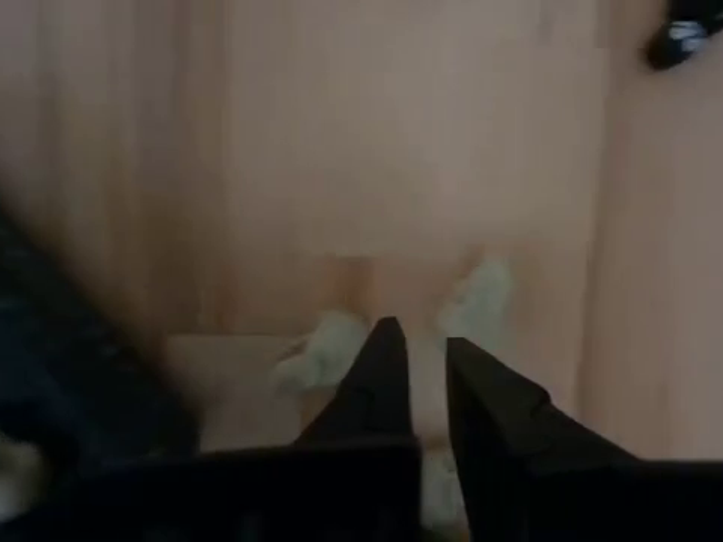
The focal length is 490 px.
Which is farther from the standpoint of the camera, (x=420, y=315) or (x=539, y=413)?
(x=420, y=315)

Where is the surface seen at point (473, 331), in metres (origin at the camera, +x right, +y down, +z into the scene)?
(0.037, 0.020, 0.156)

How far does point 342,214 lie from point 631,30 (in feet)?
0.341

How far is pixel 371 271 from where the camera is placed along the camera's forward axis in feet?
0.506

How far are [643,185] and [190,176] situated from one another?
0.141 metres

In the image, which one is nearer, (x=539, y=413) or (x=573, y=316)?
(x=539, y=413)

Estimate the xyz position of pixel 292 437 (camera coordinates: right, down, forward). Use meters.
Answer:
(-0.022, 0.055, 0.164)

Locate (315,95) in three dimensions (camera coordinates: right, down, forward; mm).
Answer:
(-13, -52, 147)

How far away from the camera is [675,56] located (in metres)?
0.131

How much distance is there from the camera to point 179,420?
15.5cm

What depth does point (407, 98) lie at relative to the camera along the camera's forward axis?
146 millimetres

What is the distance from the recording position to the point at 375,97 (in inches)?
5.75

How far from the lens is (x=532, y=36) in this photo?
14.1cm

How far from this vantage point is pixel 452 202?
15.0cm

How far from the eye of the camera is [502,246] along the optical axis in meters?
0.151

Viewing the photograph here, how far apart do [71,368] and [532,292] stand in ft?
0.432

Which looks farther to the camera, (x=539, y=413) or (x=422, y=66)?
(x=422, y=66)

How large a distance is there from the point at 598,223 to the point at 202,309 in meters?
0.128

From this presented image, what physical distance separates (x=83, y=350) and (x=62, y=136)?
6.3 centimetres

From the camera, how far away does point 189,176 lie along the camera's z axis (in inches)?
5.99

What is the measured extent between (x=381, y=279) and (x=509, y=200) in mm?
47
